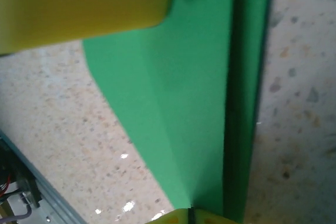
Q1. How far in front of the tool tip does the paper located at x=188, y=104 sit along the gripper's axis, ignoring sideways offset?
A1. The remaining forward travel before the fingers are even with the paper located at x=188, y=104 is 0.009 m.

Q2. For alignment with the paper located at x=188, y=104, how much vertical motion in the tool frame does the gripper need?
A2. In the gripper frame, the vertical correction needed to align with the paper located at x=188, y=104 is 0.046 m up.

